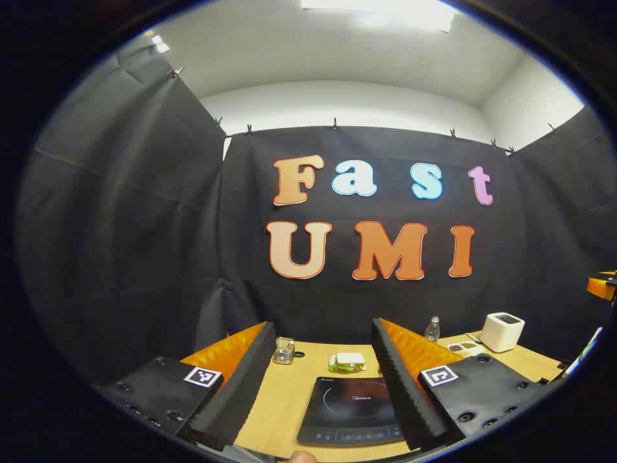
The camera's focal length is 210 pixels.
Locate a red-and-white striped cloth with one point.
I can't tell, because I don't see any red-and-white striped cloth.

